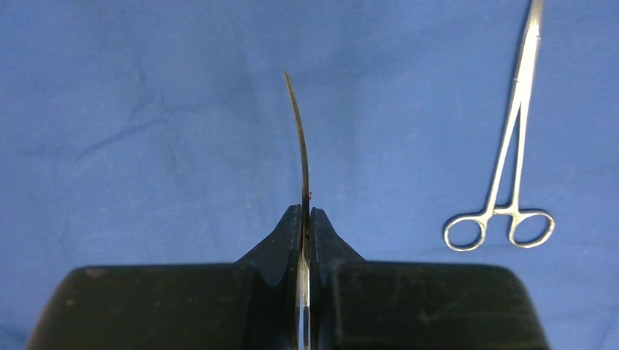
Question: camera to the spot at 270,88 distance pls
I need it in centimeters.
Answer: The distance between the lens and the spot at 270,88 is 17.7 cm.

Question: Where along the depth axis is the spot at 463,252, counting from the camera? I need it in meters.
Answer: The spot at 463,252 appears at a camera distance of 0.223 m.

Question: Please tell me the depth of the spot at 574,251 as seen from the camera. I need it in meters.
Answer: The spot at 574,251 has a depth from the camera of 0.214 m.

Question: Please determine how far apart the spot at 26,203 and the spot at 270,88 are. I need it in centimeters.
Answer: Measured point to point, the spot at 26,203 and the spot at 270,88 are 20.9 cm apart.

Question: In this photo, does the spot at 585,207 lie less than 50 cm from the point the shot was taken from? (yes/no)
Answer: yes

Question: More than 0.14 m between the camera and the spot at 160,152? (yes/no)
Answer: yes

